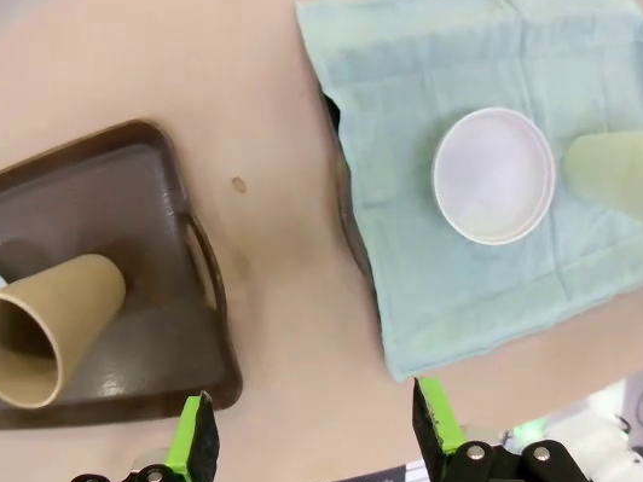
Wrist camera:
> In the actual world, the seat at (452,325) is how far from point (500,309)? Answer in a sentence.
I'd need a view that shows the seat, and this one doesn't.
> Point (27,412) to point (128,256), how far? Tell me briefly.
The Euclidean distance from point (27,412) to point (128,256) measures 26.0 centimetres.
> the depth at the greyish white bowl? Answer in a sentence.
In this image, the depth of the greyish white bowl is roughly 37.4 centimetres.
> Where along the depth axis is point (67,320), counting from the camera? Tell me briefly.
Along the camera's viewing axis, point (67,320) is 26.0 centimetres out.
